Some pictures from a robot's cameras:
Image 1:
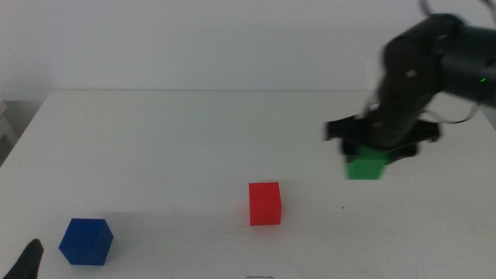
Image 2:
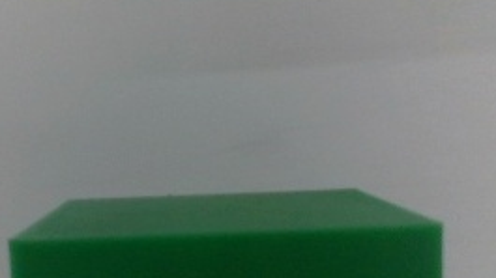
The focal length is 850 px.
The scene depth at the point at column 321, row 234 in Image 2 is 11.8 centimeters.
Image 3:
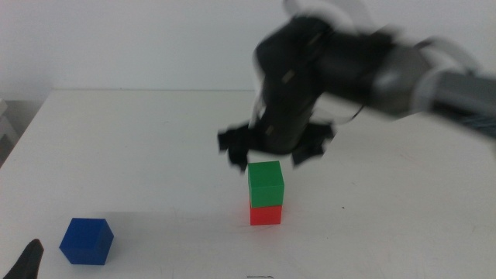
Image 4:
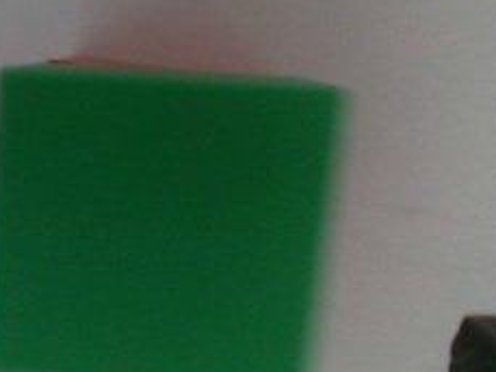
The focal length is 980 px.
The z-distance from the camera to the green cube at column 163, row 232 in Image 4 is 16.0 centimeters.
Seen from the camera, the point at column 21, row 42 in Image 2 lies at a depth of 23.7 centimeters.
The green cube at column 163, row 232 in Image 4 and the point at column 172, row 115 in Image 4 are 1.9 centimeters apart.
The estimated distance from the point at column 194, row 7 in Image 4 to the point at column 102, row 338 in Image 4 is 11.5 centimeters.
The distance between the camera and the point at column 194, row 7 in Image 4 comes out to 25.1 centimeters.
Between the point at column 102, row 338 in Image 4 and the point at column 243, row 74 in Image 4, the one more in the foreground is the point at column 102, row 338 in Image 4.
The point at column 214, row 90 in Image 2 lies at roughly 24.2 centimeters from the camera.
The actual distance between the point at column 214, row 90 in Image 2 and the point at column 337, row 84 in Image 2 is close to 3.5 centimeters.
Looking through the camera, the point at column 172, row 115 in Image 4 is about 15.8 centimeters away.
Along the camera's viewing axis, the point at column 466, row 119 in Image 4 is 26.2 centimeters out.
